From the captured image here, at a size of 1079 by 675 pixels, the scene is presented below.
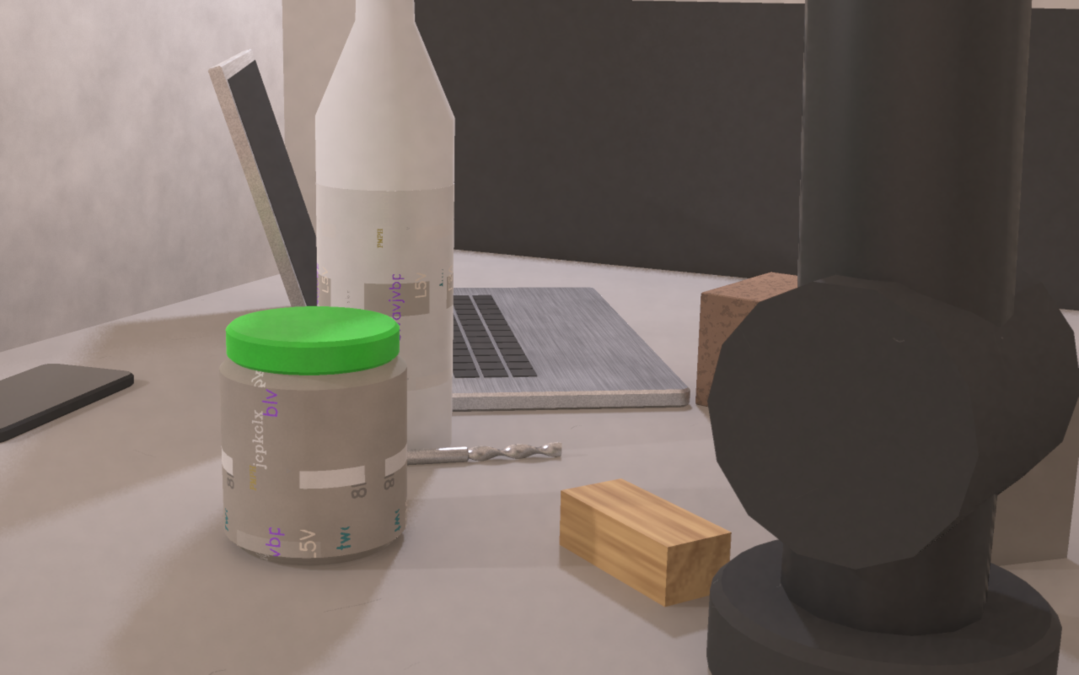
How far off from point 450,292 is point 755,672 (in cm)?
34.4

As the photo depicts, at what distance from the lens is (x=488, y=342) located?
3.249ft

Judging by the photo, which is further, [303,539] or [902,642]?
[303,539]

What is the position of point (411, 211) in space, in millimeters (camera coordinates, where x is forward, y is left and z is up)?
(738, 68, 67)

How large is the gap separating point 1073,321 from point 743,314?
1.470ft

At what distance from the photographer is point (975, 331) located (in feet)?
1.494

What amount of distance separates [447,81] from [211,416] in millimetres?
661

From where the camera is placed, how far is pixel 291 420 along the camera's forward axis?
0.600 meters

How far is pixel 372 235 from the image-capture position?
736 millimetres

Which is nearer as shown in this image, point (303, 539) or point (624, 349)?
point (303, 539)

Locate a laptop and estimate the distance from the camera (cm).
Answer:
(490, 325), 104.6 cm

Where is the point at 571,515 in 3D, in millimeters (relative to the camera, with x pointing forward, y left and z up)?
(641, -15, -82)

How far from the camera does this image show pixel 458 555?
0.636m

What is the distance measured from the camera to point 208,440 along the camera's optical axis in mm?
795

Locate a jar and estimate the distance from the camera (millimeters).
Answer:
[314,434], 601 millimeters

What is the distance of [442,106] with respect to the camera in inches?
29.35

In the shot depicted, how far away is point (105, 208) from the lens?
1280mm

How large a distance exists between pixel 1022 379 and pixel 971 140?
0.273 ft

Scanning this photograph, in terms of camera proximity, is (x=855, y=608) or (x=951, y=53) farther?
(x=855, y=608)
